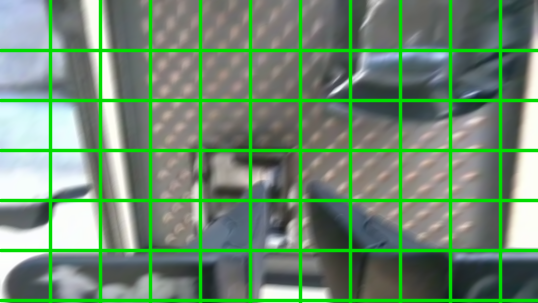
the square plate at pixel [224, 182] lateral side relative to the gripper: left
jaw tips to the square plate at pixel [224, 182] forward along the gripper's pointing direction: 67 mm
